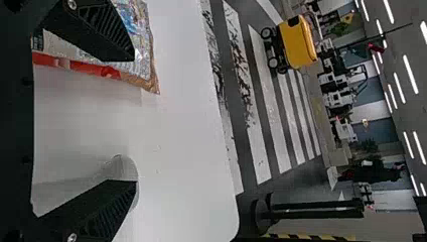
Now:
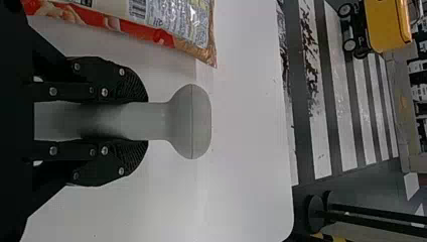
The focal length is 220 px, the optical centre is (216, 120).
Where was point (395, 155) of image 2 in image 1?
[318, 153]
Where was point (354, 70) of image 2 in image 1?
[279, 83]
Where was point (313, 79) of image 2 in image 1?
[246, 93]
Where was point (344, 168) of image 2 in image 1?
[281, 171]
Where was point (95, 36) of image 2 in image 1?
[42, 74]
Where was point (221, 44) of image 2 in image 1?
[161, 73]
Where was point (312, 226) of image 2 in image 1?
[260, 228]
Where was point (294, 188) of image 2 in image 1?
[239, 195]
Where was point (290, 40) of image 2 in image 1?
[223, 59]
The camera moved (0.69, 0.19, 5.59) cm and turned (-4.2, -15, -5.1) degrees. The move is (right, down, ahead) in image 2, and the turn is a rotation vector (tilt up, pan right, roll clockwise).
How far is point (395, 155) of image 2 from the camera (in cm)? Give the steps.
In image 1: (318, 153)
Lens distortion: small
Without the rotation = (318, 153) rotated by (4.2, 15, 5.1) degrees = (394, 154)
Disparity in x = 394 - 395 = -1 px, too small to triangulate
Depth ≈ 457.4 cm
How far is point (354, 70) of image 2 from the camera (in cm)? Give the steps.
In image 1: (279, 83)
Lens distortion: small
Without the rotation = (279, 83) rotated by (4.2, 15, 5.1) degrees = (354, 70)
Disparity in x = 354 - 354 = 0 px, too small to triangulate
Depth ≈ 339.7 cm
